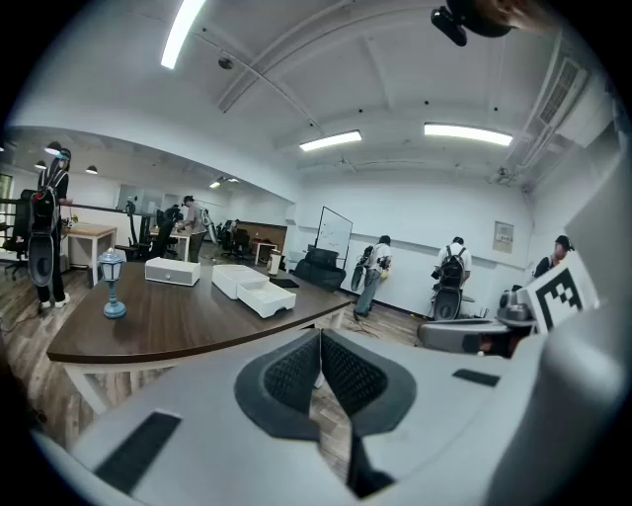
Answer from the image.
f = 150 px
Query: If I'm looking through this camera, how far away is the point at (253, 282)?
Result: 0.64 metres.
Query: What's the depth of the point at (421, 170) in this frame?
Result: 2.55 metres.
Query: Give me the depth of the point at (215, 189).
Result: 4.80 metres.
